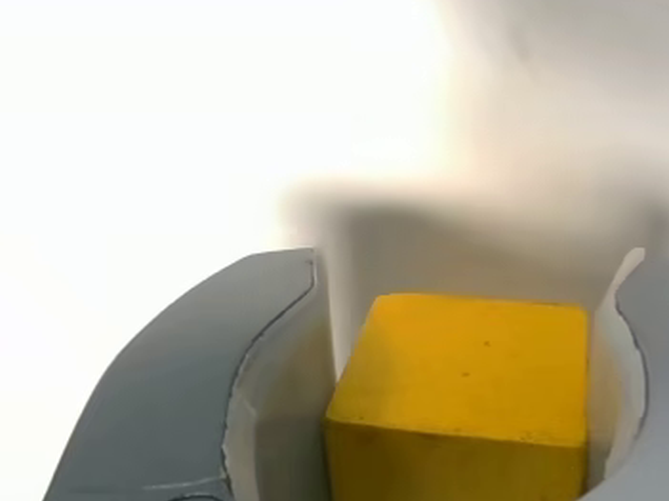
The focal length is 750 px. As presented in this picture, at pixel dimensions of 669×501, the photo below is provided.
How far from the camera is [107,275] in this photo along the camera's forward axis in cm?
19.6

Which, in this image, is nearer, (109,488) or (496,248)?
(109,488)

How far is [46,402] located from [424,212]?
13.3 centimetres

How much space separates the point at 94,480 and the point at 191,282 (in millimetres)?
116

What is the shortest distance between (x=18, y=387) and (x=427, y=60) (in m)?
0.156

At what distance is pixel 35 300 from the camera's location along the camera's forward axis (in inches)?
8.08

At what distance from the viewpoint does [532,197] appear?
0.534 feet

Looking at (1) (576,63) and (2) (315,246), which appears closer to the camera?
(1) (576,63)

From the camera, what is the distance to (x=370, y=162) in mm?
167

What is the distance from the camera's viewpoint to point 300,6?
0.506ft

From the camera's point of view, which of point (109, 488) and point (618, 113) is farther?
point (618, 113)

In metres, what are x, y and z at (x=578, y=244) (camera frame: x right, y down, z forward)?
(0.054, -0.001, 0.165)

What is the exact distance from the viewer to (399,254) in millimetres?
176

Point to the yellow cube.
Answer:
(475, 391)

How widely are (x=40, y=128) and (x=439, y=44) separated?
9.5 cm

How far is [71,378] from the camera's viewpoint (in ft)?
0.712

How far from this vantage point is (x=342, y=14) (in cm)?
15.3

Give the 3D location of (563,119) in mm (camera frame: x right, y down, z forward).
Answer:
(46, -26, 154)
